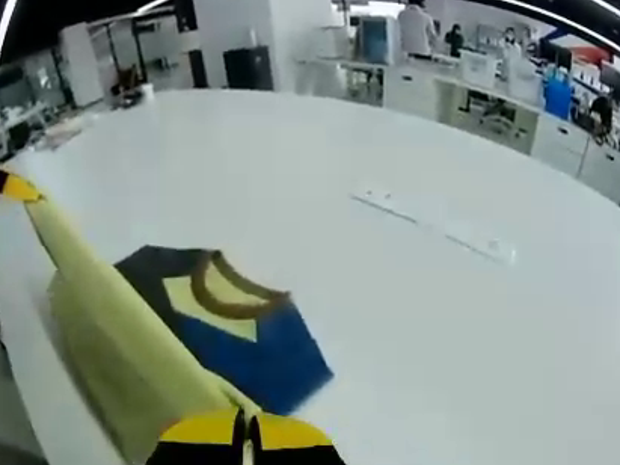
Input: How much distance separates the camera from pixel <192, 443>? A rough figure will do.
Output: Depth: 7 centimetres.
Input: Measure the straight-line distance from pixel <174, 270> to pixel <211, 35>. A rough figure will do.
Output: About 331 centimetres, straight-line.
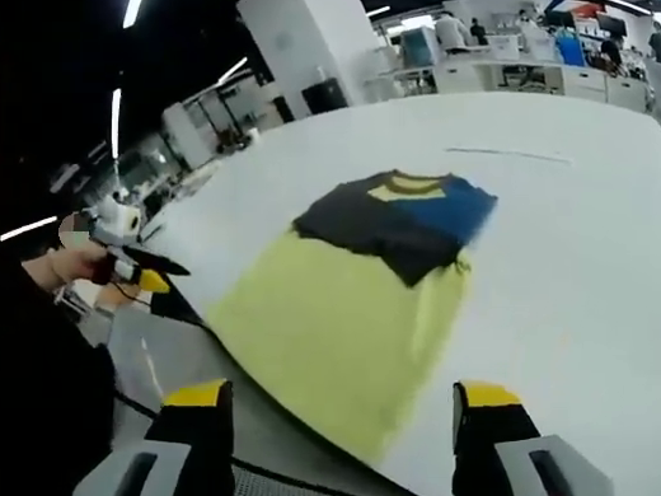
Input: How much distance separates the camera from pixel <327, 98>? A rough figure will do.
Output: Depth: 257 centimetres.
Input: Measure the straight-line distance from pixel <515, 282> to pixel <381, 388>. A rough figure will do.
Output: About 18 centimetres, straight-line.
